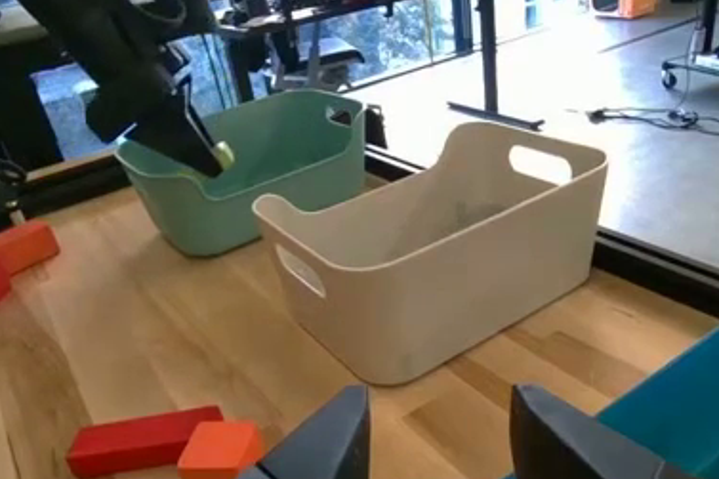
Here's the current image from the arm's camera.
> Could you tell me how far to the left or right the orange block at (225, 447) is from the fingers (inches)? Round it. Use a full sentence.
The side offset from the fingertips to the orange block at (225, 447) works out to 3 inches to the left.
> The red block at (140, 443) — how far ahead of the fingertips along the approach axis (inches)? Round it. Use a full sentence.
The fingertips would draw even with the red block at (140, 443) after a forward move of 7 inches.
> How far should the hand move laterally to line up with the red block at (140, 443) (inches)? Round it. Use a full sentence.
Laterally, the red block at (140, 443) lies away from the gripper tips by 5 inches to the left.
